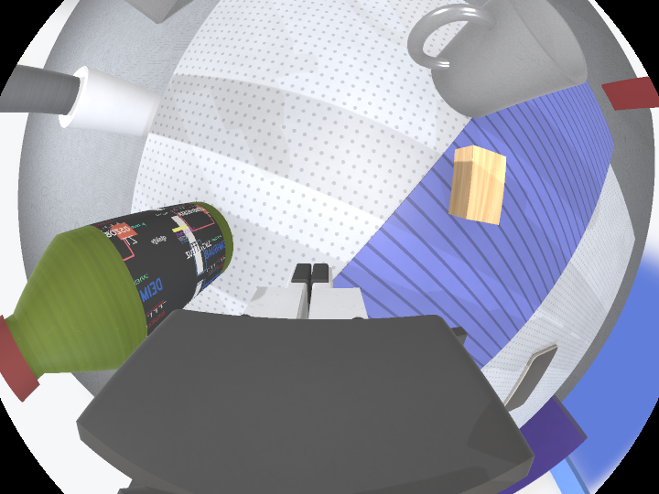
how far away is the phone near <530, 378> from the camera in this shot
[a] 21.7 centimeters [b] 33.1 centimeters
a
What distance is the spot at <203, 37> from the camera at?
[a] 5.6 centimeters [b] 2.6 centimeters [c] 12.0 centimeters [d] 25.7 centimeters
c
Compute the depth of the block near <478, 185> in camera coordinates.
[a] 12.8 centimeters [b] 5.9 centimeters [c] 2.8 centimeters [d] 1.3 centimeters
a
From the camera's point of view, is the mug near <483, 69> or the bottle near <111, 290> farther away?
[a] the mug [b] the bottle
a
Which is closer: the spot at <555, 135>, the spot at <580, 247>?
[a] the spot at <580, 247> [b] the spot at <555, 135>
b
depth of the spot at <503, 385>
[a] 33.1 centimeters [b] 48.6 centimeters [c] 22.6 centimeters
c
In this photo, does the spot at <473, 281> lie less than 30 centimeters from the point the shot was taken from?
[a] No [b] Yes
b
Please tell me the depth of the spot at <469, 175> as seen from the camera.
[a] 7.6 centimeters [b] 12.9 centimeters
b
